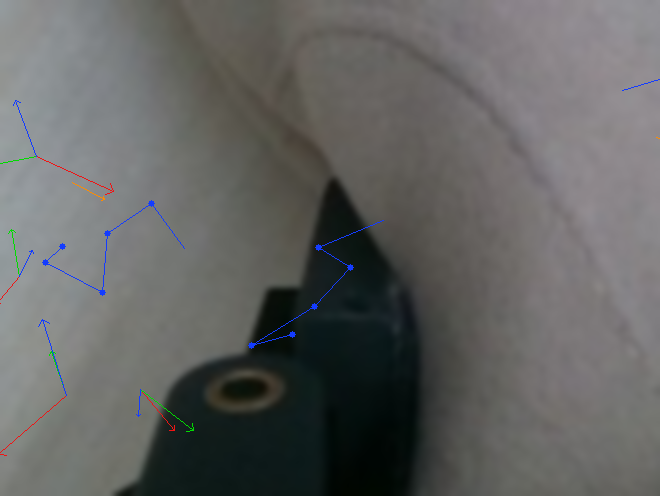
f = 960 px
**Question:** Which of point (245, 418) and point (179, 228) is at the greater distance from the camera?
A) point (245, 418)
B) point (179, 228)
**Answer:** B

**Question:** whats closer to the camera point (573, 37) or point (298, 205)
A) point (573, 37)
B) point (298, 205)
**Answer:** A

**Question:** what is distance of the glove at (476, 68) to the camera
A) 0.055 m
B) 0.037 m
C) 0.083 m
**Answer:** C

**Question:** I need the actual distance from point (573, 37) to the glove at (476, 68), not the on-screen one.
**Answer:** 0.010 m

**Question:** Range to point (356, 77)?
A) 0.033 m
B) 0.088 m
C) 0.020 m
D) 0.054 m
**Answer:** B

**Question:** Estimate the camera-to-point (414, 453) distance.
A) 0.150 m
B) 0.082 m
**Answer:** B

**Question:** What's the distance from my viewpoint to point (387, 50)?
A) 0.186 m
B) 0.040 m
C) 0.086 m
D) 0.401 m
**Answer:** C

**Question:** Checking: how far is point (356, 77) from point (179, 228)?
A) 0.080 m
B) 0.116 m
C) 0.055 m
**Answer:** C

